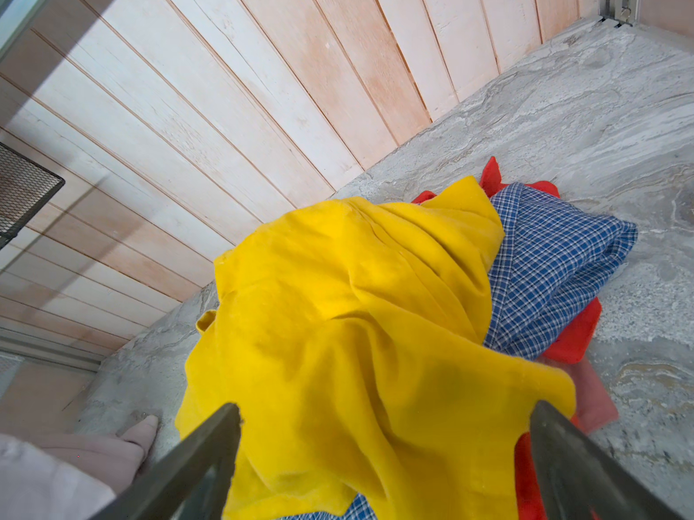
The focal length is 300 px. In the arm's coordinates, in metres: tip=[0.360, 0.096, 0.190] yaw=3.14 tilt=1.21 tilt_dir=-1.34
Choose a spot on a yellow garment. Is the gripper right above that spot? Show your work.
Yellow garment: at (384, 410)
Where the gripper would land: (456, 444)
Error right in the picture ≈ -0.025 m
Error up in the picture ≈ 0.013 m
Picture right, in the arm's axes = (cos(yaw), sin(yaw)) = (cos(3.14), sin(3.14)) = (-1.000, 0.002)
Picture up, in the arm's axes = (-sin(yaw), cos(yaw)) = (-0.002, -1.000)
Move = error right × picture right + error up × picture up = -0.025 × (-1.000, 0.002) + 0.013 × (-0.002, -1.000) = (0.025, -0.013) m
New position = tip + move = (0.360, 0.096) + (0.025, -0.013) = (0.385, 0.083) m
Length of the move = √(0.025² + (-0.013)²) = 0.028 m
Lined up (within 0.02 m)? 0.028 ≥ 0.02, so no
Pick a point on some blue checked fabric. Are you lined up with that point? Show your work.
Blue checked fabric: at (565, 249)
Where the gripper would land: (456, 444)
Error right in the picture ≈ 0.080 m
Error up in the picture ≈ 0.107 m
Picture right, in the arm's axes = (cos(yaw), sin(yaw)) = (cos(3.14), sin(3.14)) = (-1.000, 0.002)
Picture up, in the arm's axes = (-sin(yaw), cos(yaw)) = (-0.002, -1.000)
Move = error right × picture right + error up × picture up = 0.080 × (-1.000, 0.002) + 0.107 × (-0.002, -1.000) = (-0.080, -0.107) m
New position = tip + move = (0.360, 0.096) + (-0.080, -0.107) = (0.280, -0.011) m
Length of the move = √((-0.080)² + (-0.107)²) = 0.134 m
Lined up (within 0.02 m)? 0.134 ≥ 0.02, so no
